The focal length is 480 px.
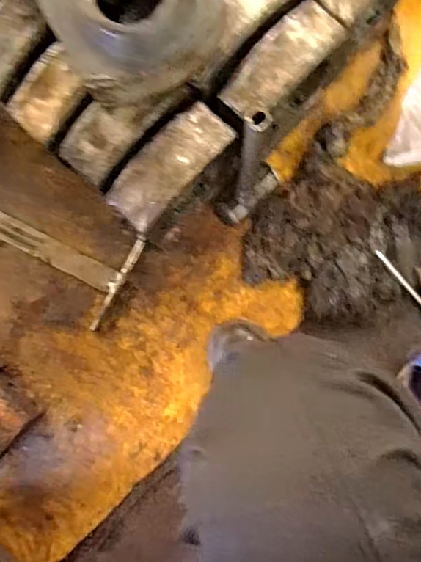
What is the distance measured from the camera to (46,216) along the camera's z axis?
722 millimetres

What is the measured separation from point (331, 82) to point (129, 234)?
0.380 metres

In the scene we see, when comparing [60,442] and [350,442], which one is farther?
[60,442]

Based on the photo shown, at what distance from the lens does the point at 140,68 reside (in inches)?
19.08

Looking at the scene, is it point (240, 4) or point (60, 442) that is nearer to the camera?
point (240, 4)

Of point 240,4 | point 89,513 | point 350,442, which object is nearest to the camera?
point 350,442

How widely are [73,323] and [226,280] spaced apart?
0.234 metres

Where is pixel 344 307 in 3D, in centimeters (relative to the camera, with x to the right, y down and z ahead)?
(19.9, 4.0, 70.1)

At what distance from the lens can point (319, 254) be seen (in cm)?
70.0

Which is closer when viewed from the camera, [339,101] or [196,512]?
[196,512]

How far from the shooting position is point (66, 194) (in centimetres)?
72.0

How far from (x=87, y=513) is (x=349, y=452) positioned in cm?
62.3

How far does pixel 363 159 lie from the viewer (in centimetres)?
74.6

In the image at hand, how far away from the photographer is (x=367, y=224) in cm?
72.0

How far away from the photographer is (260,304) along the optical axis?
0.722m

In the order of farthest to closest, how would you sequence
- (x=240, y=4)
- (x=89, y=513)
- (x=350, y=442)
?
(x=89, y=513) > (x=240, y=4) > (x=350, y=442)

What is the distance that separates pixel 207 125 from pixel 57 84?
0.171 m

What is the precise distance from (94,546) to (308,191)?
0.614 m

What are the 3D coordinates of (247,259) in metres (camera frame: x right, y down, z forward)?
(0.057, -0.032, 0.716)

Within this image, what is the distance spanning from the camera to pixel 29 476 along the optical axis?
716 mm

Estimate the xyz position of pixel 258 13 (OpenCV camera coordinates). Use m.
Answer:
(0.056, -0.306, 0.553)

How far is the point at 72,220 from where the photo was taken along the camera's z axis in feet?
2.360

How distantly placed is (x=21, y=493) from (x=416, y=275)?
2.195 ft
